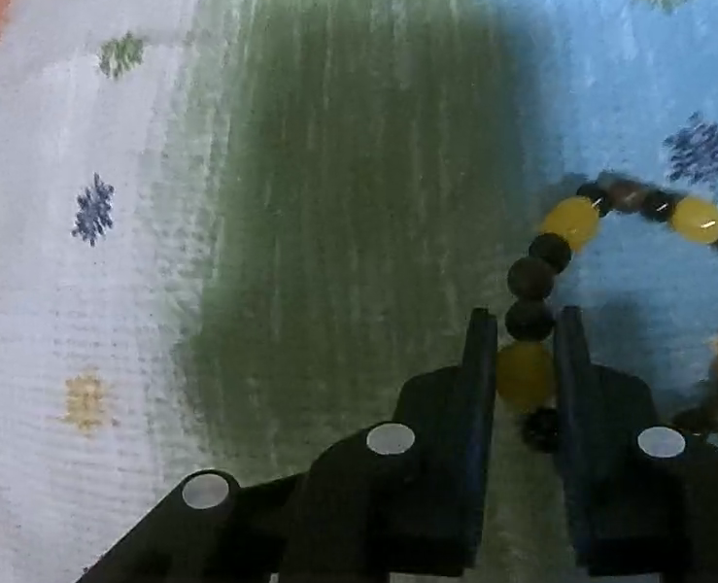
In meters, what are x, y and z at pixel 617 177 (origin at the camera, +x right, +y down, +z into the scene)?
(0.068, -0.030, 0.146)

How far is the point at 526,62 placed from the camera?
0.527 feet

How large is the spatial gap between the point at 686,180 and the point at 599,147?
2.6 centimetres

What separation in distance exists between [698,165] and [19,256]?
0.22 m

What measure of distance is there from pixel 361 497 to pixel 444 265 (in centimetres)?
9.0

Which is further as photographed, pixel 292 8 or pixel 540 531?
pixel 292 8

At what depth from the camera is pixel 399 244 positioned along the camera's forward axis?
15.7 cm

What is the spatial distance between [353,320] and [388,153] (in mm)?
48

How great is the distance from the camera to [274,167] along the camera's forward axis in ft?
0.56

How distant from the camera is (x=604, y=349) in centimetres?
13.8

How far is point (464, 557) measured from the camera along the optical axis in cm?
6.9

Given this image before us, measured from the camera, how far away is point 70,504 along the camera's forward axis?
16.5 cm

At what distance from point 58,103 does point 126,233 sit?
0.07 metres

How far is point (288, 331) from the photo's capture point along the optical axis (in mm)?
158

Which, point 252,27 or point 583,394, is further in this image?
point 252,27

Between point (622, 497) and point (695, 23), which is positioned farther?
point (695, 23)

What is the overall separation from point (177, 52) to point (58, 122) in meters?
0.05

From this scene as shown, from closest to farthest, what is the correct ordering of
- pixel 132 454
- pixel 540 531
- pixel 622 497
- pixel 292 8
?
pixel 622 497 → pixel 540 531 → pixel 132 454 → pixel 292 8

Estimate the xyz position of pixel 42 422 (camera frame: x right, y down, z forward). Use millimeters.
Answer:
(-106, 46, 173)

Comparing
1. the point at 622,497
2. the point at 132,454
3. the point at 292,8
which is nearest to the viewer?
the point at 622,497

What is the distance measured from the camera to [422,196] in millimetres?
159

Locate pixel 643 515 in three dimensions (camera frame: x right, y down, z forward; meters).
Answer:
(0.034, 0.030, 0.067)

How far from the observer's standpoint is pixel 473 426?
0.09 m
